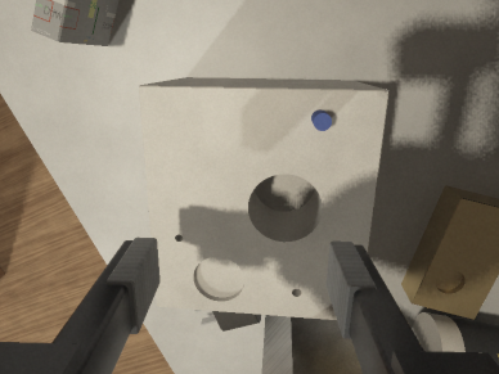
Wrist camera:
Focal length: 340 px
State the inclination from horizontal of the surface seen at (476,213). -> ~0°
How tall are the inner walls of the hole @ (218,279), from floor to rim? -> ~0.003m
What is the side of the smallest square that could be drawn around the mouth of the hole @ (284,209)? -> ~0.035m
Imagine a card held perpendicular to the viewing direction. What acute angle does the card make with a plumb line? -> ~68°
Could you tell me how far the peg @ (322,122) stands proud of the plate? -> ~0.011m
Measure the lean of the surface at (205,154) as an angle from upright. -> ~90°
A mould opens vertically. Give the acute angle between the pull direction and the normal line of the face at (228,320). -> ~2°
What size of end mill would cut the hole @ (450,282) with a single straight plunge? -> ~0.019m
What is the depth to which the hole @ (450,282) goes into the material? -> ~0.004m
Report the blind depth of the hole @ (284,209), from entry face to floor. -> ~0.035m
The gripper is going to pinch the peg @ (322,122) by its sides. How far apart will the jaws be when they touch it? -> ~0.007m
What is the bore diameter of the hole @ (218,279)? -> ~0.027m
